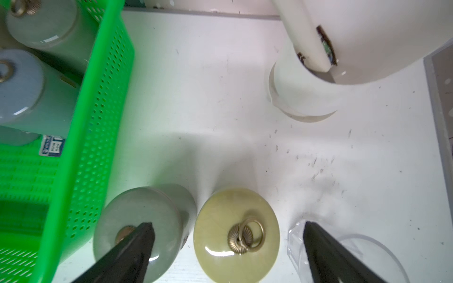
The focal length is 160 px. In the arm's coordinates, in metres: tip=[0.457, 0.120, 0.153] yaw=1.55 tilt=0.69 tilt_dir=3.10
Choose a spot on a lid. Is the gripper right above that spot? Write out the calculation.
Lid: at (235, 205)
Going straight down, the gripper lands at: (227, 214)
Gap right in the image ≈ 0.007 m
Gap up in the image ≈ 0.007 m
Image right, in the arm's axes = (cos(yaw), sin(yaw)) = (cos(1.55), sin(1.55)) = (0.021, 1.000)
Image up, in the arm's axes = (-sin(yaw), cos(yaw)) = (-1.000, 0.021)
Move = gap right × image right + gap up × image up = 0.007 × (0.021, 1.000) + 0.007 × (-1.000, 0.021) = (-0.007, 0.007) m
New position = tip + move = (0.457, 0.120) + (-0.007, 0.007) = (0.450, 0.127) m
Length of the move = √((-0.007)² + 0.007²) = 0.010 m
Lined up (within 0.02 m)? 0.010 < 0.02, so yes
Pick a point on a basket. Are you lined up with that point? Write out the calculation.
Basket: at (41, 197)
Going straight down, the gripper lands at: (227, 214)
Gap right in the image ≈ -0.267 m
Gap up in the image ≈ 0.002 m
Image right, in the arm's axes = (cos(yaw), sin(yaw)) = (cos(1.55), sin(1.55)) = (0.021, 1.000)
Image up, in the arm's axes = (-sin(yaw), cos(yaw)) = (-1.000, 0.021)
Move = gap right × image right + gap up × image up = -0.267 × (0.021, 1.000) + 0.002 × (-1.000, 0.021) = (-0.008, -0.267) m
New position = tip + move = (0.457, 0.120) + (-0.008, -0.267) = (0.449, -0.147) m
Length of the move = √((-0.008)² + (-0.267)²) = 0.267 m
Lined up (within 0.02 m)? 0.267 ≥ 0.02, so no
